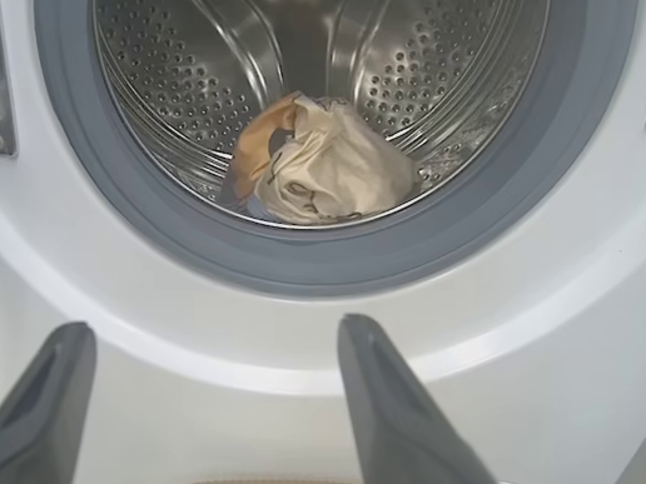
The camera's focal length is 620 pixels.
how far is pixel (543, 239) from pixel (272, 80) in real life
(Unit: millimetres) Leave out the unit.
360
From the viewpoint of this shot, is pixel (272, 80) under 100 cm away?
Yes.
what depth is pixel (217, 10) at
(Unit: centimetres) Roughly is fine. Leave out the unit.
62
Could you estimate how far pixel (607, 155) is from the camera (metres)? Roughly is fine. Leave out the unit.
0.40
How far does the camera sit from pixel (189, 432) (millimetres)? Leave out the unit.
460
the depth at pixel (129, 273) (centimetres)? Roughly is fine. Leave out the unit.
40
